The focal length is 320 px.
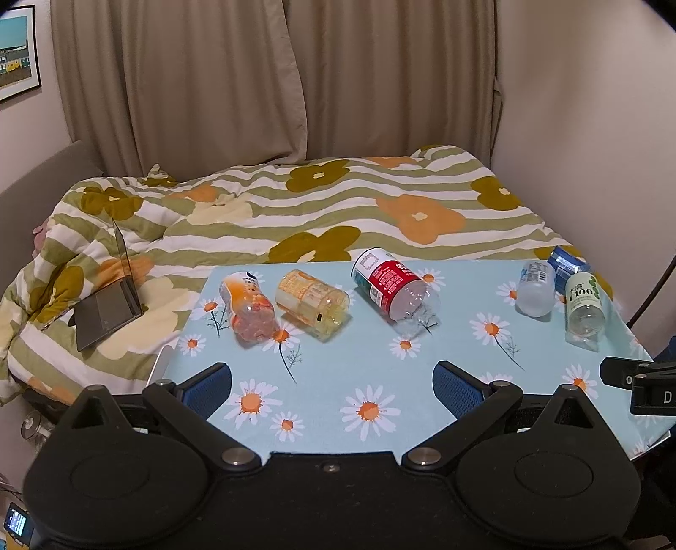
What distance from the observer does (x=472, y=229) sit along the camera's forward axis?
2.878ft

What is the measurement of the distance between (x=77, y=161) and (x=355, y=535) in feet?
5.792

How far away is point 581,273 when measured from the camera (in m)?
0.373

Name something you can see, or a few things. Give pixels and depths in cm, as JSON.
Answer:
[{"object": "flowered striped quilt", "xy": [316, 203], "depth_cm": 103.3}, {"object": "daisy tablecloth", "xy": [380, 381], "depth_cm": 34.4}, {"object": "blue cup", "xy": [568, 265], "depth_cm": 39.7}, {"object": "white cup", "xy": [535, 290], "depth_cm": 36.9}, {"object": "open laptop", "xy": [111, 296], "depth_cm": 76.1}, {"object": "yellow cup", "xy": [312, 303], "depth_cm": 37.2}]

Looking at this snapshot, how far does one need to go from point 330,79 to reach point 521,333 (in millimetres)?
1341

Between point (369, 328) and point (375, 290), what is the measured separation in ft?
0.164

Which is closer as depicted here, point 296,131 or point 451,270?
point 451,270

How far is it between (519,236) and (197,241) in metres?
0.982

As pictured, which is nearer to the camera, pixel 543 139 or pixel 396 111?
pixel 543 139

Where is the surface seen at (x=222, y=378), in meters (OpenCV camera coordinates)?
(-0.048, 0.037, 0.130)

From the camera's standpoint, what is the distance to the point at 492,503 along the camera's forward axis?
43mm

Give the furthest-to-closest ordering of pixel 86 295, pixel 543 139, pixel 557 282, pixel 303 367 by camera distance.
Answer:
pixel 543 139, pixel 86 295, pixel 557 282, pixel 303 367

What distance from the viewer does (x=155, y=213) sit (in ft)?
3.103

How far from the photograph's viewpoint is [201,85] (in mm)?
1117

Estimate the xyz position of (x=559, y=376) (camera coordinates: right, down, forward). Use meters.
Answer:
(0.293, 0.106, 0.318)

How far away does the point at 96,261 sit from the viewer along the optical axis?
0.814m

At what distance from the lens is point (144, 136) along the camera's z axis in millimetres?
1271

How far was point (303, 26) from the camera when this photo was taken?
0.961 m
